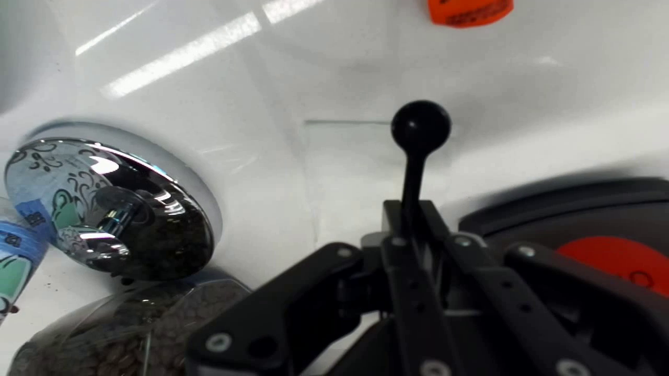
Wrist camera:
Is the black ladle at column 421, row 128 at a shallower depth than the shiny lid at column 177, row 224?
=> Yes
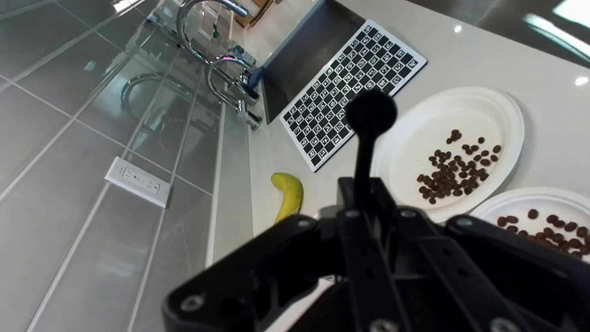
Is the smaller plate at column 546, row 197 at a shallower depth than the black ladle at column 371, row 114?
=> No
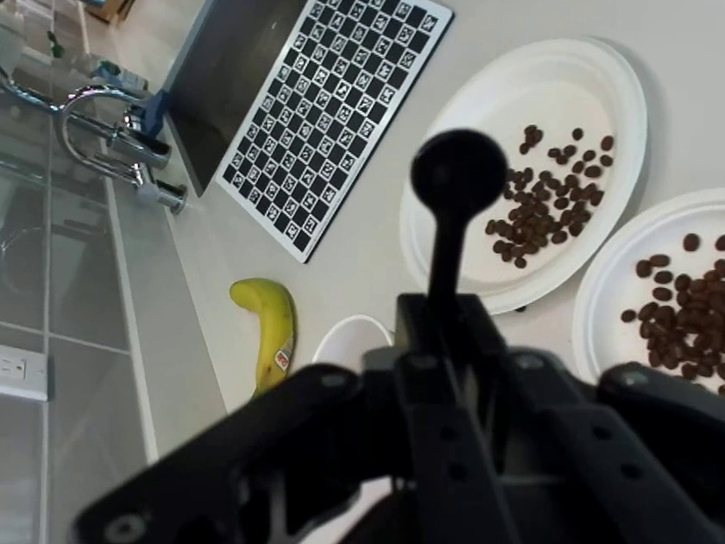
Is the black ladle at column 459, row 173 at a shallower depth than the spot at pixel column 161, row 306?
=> Yes
